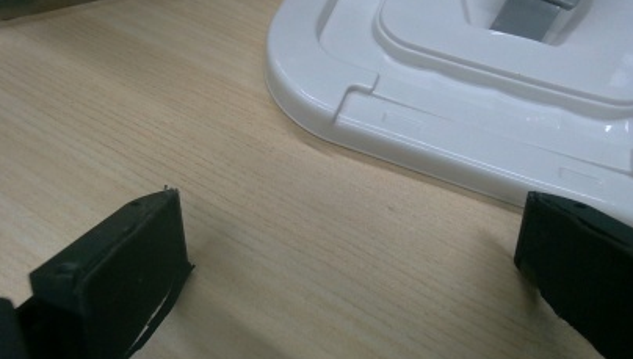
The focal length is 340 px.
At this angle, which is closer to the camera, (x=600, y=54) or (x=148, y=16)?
(x=600, y=54)

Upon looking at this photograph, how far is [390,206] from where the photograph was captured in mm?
104

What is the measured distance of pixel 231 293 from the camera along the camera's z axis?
0.092m

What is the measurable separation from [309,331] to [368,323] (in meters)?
0.016

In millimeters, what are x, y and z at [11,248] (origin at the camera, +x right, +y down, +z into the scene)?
(-88, 20, 99)

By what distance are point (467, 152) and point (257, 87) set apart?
0.076 m

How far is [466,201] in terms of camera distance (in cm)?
10.4

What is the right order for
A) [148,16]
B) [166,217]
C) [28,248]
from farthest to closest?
[148,16], [28,248], [166,217]

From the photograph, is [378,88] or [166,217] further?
[378,88]

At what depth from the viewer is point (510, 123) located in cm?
10.9

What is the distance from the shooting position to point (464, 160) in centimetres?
10.0

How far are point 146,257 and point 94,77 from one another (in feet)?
0.320

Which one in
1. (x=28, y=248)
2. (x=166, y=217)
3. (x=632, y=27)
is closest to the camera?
(x=166, y=217)

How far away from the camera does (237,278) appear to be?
0.094 m

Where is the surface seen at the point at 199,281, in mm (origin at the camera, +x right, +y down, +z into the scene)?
(-32, 28, 94)

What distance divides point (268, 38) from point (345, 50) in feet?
0.091

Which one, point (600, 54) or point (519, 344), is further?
point (600, 54)

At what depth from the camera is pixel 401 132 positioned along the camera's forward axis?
10.4 cm

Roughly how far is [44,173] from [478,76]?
0.148 m

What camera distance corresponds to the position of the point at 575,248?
68 millimetres

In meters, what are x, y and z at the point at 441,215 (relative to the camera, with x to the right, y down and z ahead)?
(0.037, 0.011, 0.102)

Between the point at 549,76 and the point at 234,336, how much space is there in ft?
0.415

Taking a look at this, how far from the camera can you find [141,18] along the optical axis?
0.474 feet
